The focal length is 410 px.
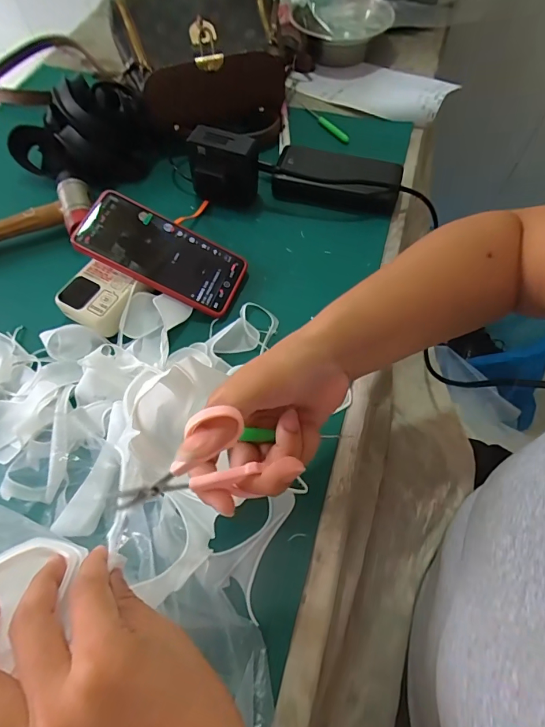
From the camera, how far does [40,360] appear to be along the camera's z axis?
0.40 metres

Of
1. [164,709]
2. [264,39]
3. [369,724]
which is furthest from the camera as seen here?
[264,39]

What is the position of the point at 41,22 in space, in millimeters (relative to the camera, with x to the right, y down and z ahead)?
(-775, -1144, 1376)

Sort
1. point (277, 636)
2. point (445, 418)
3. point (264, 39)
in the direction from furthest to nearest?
point (264, 39)
point (445, 418)
point (277, 636)

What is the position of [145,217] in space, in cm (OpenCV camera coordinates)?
(-13.5, -15.6, 43.6)

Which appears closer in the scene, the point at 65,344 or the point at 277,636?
the point at 277,636

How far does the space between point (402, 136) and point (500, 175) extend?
0.66 m

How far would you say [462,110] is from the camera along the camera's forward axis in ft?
2.63

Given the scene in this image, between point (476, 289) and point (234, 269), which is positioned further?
point (234, 269)

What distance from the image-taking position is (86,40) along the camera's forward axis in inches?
28.50

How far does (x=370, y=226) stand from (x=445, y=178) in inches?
27.54

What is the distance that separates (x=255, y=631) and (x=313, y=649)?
4.5cm

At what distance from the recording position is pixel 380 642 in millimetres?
369

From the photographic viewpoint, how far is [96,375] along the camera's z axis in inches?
14.68

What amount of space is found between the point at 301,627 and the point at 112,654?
18.0 centimetres

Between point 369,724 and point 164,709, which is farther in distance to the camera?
point 369,724

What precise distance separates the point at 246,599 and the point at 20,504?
195 mm

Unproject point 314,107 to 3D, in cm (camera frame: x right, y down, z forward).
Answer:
(6.4, -38.6, 61.9)

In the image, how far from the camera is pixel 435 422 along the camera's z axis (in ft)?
1.57

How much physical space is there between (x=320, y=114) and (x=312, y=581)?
60.8 centimetres

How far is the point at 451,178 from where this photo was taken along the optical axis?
41.30 inches

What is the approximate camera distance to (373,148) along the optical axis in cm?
54.7

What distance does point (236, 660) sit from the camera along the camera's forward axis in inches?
10.99
